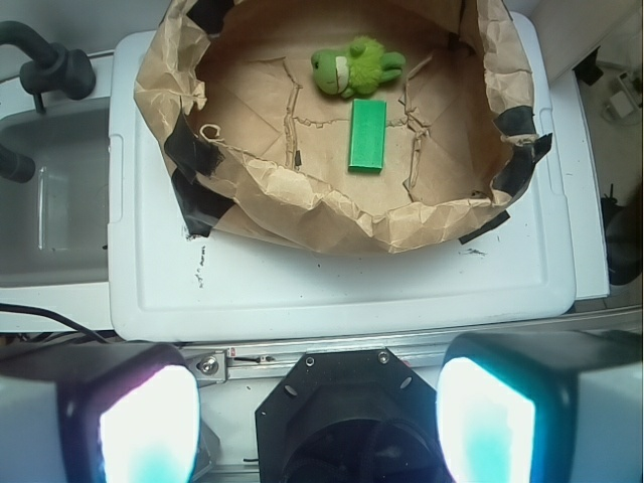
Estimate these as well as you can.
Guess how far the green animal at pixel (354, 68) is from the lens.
26.9 centimeters
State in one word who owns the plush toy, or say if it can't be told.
Unknown
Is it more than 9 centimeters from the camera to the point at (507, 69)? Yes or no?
yes
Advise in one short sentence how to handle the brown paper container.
Hold it gently by its sides so the paper doesn't tear.
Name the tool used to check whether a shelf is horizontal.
A spirit level
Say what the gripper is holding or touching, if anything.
Nothing
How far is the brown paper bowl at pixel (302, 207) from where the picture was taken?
18.6 centimeters
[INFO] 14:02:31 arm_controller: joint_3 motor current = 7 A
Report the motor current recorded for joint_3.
7 A
